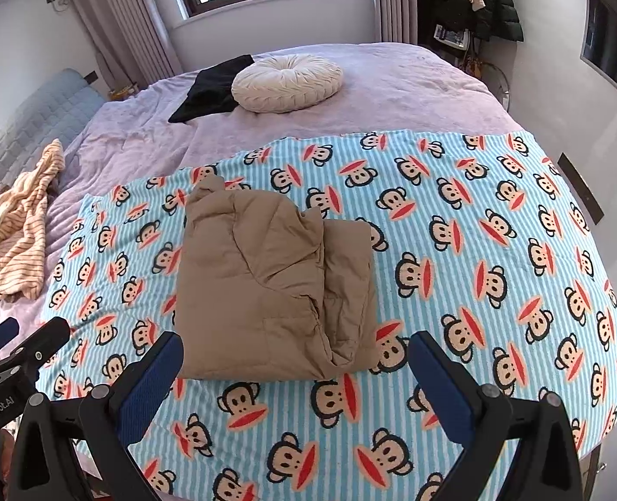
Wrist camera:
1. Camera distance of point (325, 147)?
0.606 metres
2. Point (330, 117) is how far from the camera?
0.681 metres
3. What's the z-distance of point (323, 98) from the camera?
0.723 metres
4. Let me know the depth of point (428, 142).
0.580 metres
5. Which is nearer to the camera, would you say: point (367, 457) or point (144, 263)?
point (367, 457)
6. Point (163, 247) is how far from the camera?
0.526 metres
